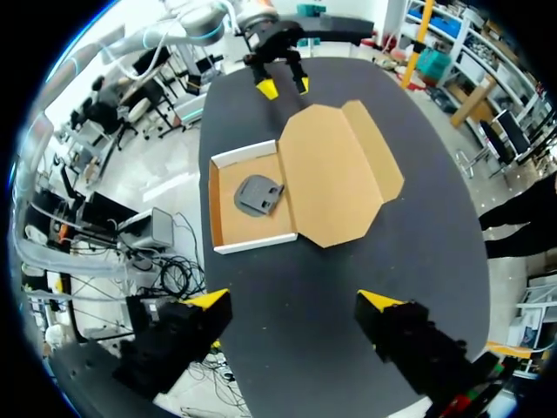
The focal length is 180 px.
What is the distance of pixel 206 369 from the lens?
34.64 inches

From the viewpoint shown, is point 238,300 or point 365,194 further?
point 238,300

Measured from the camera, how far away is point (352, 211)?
24.6 centimetres

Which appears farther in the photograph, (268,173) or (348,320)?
(268,173)

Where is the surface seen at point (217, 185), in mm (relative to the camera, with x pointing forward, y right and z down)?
(360, -158, -82)

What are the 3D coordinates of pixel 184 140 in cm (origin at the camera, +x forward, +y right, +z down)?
(142.6, -104.9, -81.2)

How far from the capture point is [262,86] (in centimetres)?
28.9

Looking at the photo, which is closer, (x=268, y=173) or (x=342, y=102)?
(x=268, y=173)

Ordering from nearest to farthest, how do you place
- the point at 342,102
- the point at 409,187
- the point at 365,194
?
the point at 365,194, the point at 409,187, the point at 342,102

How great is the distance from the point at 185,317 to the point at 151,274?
123.8 centimetres

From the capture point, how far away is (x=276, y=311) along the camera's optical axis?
0.297 m

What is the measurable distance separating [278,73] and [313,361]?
2.688 feet

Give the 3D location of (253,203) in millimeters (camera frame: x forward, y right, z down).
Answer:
(330, -69, -37)

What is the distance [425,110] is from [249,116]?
6.988 feet

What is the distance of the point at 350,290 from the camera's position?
0.298m

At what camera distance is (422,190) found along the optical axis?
33.8cm

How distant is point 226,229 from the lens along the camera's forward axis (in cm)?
34.2

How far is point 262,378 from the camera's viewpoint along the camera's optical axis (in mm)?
260

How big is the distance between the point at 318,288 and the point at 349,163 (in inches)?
8.45

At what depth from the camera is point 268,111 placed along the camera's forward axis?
423mm

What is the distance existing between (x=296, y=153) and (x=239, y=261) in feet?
0.732

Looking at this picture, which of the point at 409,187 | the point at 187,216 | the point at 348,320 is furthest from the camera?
the point at 187,216

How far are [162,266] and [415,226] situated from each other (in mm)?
1305
